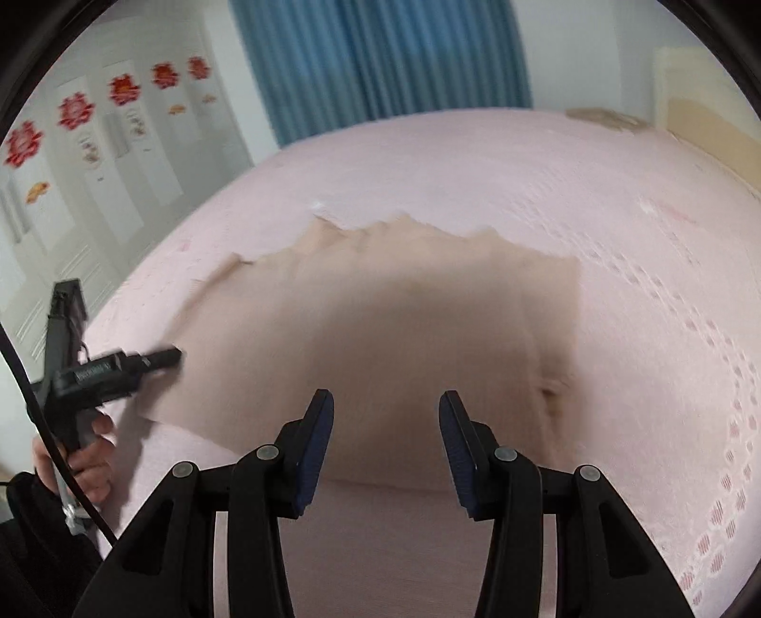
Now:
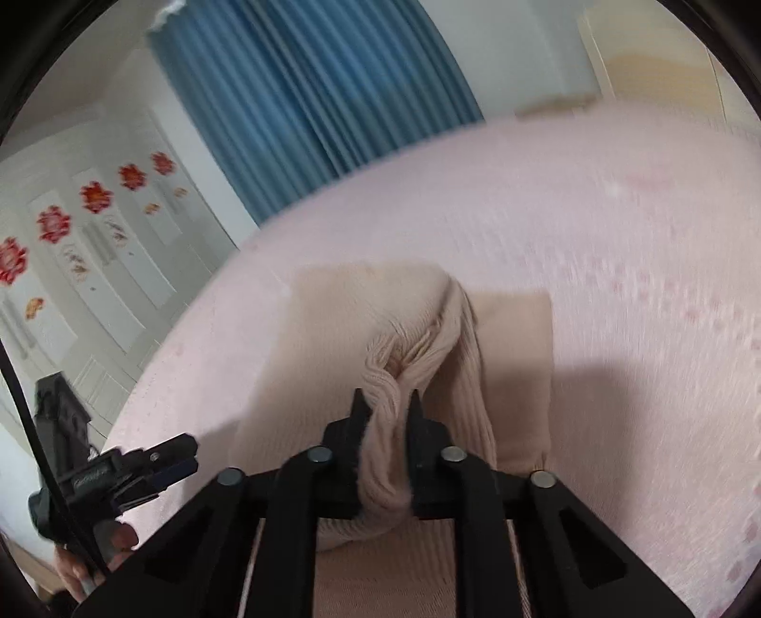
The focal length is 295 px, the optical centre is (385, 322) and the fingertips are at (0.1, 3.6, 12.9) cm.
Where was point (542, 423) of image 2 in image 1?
[561, 354]
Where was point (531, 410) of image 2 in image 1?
[551, 341]
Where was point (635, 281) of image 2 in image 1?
[651, 282]
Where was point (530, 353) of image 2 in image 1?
[556, 300]
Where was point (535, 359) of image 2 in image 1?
[560, 306]
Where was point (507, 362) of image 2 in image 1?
[535, 304]
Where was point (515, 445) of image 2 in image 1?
[537, 366]
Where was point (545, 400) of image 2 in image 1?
[570, 338]
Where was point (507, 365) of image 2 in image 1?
[535, 307]
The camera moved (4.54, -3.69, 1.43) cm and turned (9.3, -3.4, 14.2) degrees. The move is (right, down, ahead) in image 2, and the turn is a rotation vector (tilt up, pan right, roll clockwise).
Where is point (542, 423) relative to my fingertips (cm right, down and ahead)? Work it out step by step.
Match in image 1: (561, 354)
Lens distortion: too large to triangulate
Depth: about 13.5 cm
Right of the camera: about 8.4 cm
Down from the camera: about 5.4 cm
Offset = (right, down, depth) - fingertips = (8.4, 5.4, 13.5) - (0.1, 3.6, 12.9) = (8.3, 1.8, 0.6) cm
If I closed now, would that point be between the fingertips? no
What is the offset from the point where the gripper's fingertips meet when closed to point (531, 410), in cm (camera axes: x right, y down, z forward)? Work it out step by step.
Match in image 1: (551, 341)
Lens distortion: too large to triangulate
Depth: about 14.2 cm
Right of the camera: about 8.0 cm
Down from the camera: about 4.8 cm
Offset = (right, down, depth) - fingertips = (8.0, 4.8, 14.2) - (0.1, 3.6, 12.9) = (7.9, 1.2, 1.3) cm
If I closed now, would that point be between the fingertips? no
